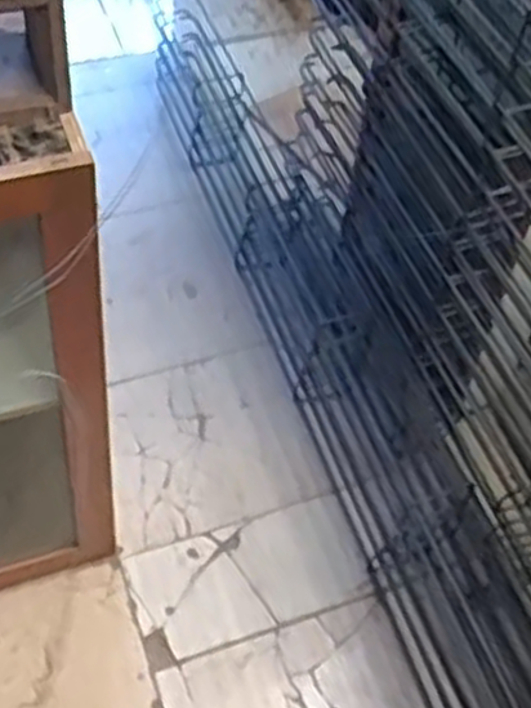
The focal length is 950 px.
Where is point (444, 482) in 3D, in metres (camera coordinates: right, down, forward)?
(0.299, 0.213, 1.635)

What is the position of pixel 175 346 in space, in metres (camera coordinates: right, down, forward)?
(-0.192, -0.018, 2.030)

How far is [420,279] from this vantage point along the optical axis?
158.3 centimetres

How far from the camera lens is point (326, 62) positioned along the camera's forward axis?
5.870 ft

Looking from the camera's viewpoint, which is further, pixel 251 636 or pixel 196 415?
pixel 196 415

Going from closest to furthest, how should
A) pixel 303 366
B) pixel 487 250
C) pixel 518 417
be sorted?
pixel 487 250, pixel 518 417, pixel 303 366

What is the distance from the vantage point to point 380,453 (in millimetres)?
1758

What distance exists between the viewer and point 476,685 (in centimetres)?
145.0

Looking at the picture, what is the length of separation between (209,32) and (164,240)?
59.4cm

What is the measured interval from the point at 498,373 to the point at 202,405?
62.9cm

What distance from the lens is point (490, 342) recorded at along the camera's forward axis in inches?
58.60

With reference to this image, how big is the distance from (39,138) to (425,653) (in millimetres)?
1058

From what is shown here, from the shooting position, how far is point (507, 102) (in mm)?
1279

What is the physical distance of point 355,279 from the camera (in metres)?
1.814

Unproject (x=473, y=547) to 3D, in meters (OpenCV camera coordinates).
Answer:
(0.339, 0.311, 1.602)

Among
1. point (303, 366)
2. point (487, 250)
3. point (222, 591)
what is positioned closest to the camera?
point (487, 250)

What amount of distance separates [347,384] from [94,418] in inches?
23.19

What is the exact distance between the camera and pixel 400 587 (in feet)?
5.367

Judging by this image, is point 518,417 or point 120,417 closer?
point 518,417

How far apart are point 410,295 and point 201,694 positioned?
72.8 cm

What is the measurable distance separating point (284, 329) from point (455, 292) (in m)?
0.474

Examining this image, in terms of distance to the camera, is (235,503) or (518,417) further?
(235,503)

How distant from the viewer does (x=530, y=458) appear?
1536 millimetres
